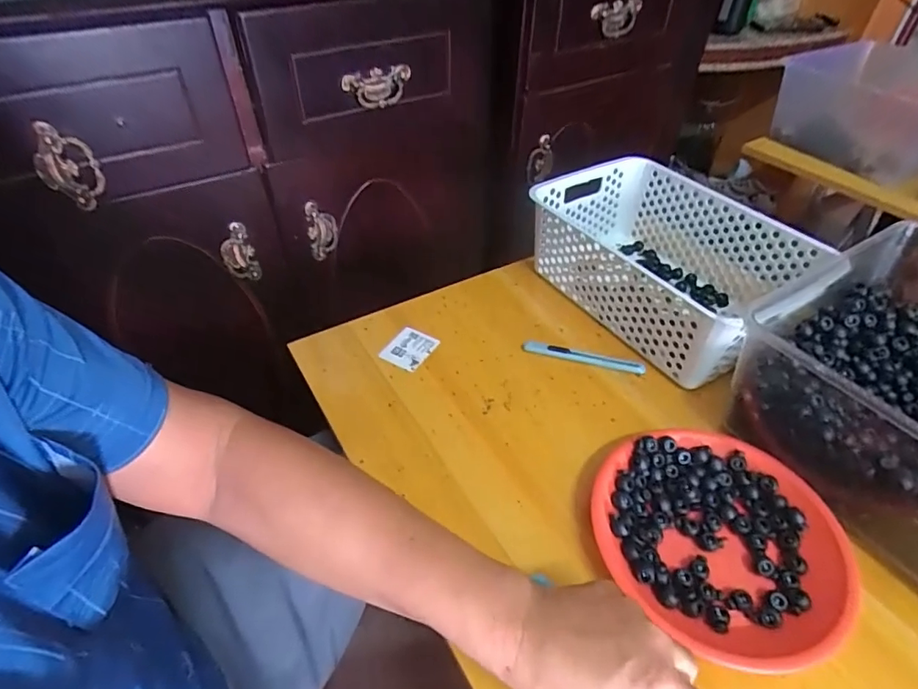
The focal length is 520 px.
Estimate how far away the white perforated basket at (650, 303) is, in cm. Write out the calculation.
Opposite edges: (531, 188), (739, 353)
Physical span ~ 32.3 cm
Span in the image = sqrt((739 - 531)**2 + (353 - 188)**2) = 265 px
Distance from the camera = focal length * physical span / span in the image = 520 * 32.3 / 265 = 63.4 cm
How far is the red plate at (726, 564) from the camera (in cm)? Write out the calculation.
Opposite edges: (598, 551), (855, 553)
Physical span ~ 21.0 cm
Span in the image = sqrt((855 - 598)**2 + (553 - 551)**2) = 257 px
Distance from the camera = focal length * physical span / span in the image = 520 * 21.0 / 257 = 42.5 cm
